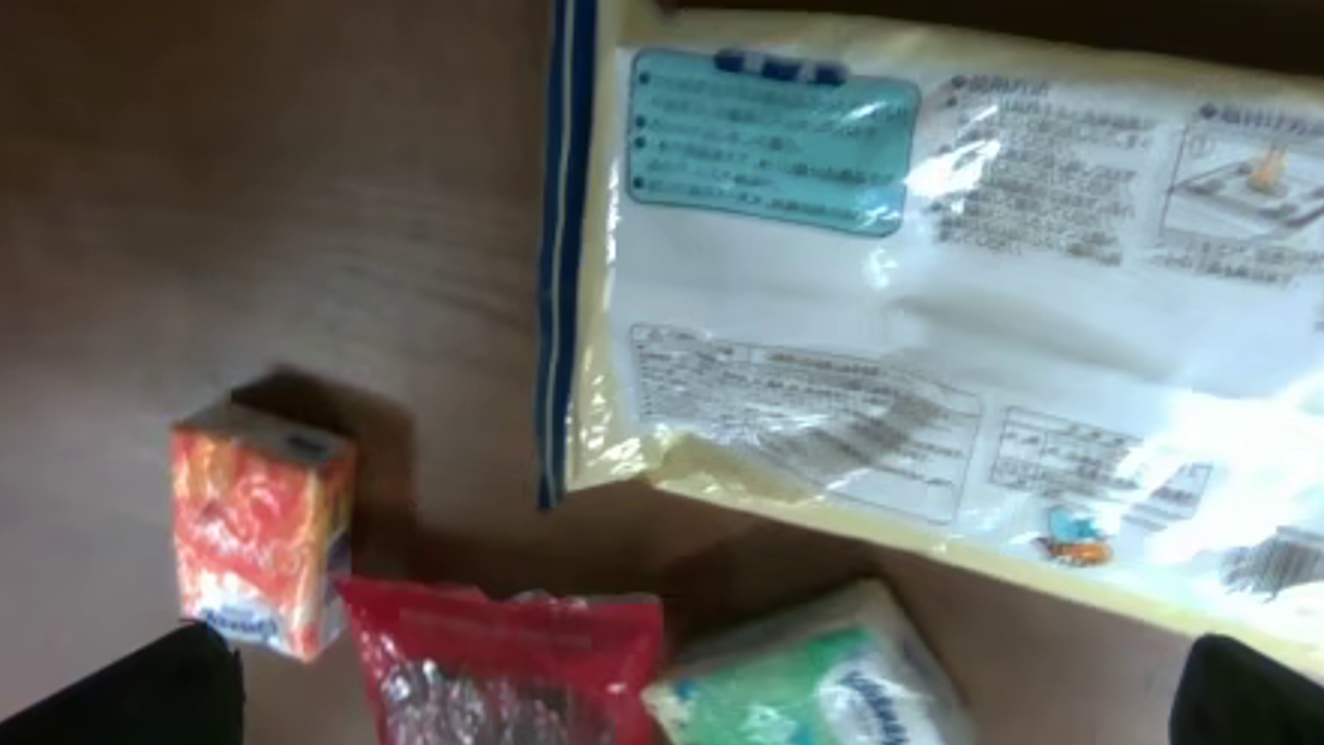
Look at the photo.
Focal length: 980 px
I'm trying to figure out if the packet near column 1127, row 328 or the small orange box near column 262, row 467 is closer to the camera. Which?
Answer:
The packet.
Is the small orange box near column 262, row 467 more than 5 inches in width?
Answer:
No.
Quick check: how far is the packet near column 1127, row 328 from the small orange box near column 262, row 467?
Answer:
24.2 centimeters.
